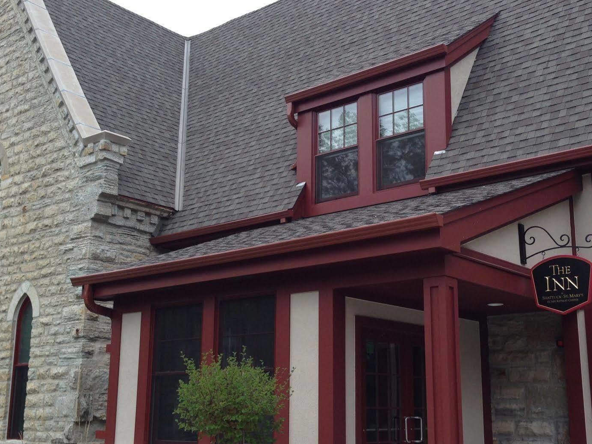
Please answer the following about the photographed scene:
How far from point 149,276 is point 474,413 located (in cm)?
452

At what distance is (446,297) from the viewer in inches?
275

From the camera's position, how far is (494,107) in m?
10.3

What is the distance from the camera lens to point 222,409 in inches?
285

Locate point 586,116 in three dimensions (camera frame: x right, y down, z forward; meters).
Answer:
(3.55, -1.29, 9.10)

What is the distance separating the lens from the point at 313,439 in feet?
25.8

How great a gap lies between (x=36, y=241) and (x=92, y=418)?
3.39 m

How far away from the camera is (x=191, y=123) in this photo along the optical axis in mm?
15917

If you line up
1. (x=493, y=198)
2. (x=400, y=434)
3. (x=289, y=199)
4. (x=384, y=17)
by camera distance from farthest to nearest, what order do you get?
(x=384, y=17) → (x=289, y=199) → (x=400, y=434) → (x=493, y=198)

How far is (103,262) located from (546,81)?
725 cm

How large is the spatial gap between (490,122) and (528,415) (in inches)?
153

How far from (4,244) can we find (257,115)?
5214 millimetres

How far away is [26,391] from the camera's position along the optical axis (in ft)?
40.0

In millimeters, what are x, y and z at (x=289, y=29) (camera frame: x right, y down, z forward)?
(-142, -4115, 16077)

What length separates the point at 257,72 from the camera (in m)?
15.6

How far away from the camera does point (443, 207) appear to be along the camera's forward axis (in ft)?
24.1

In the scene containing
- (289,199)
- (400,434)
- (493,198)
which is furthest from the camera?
(289,199)

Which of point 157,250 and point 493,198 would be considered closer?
point 493,198

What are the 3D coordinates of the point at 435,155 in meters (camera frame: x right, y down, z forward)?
(1.91, -0.91, 10.21)

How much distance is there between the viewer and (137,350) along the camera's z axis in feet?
32.7

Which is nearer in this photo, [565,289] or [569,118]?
[565,289]

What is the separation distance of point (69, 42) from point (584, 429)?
11976mm

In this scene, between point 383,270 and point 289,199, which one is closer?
point 383,270
